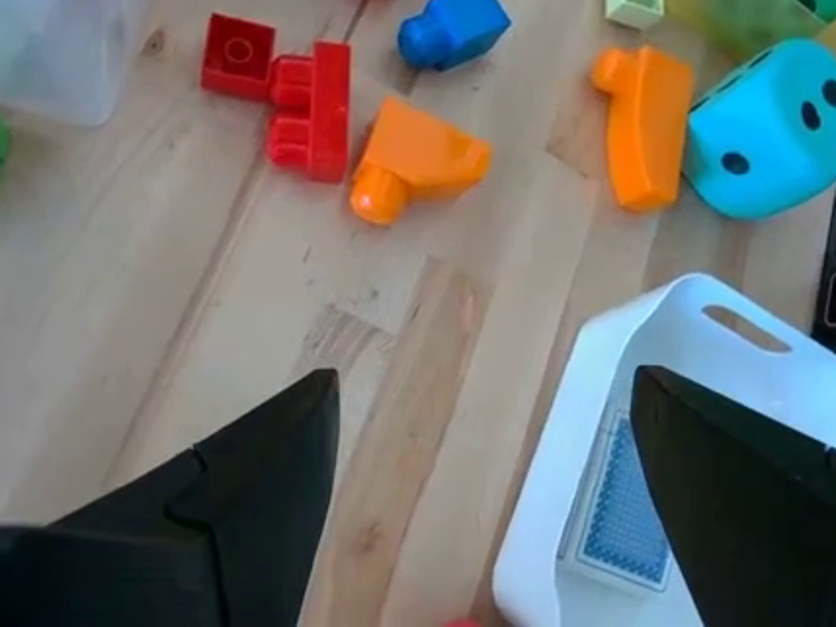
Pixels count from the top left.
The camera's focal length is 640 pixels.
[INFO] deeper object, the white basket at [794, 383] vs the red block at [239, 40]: the white basket
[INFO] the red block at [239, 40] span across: 3.2 centimetres
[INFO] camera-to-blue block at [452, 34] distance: 34.1 centimetres
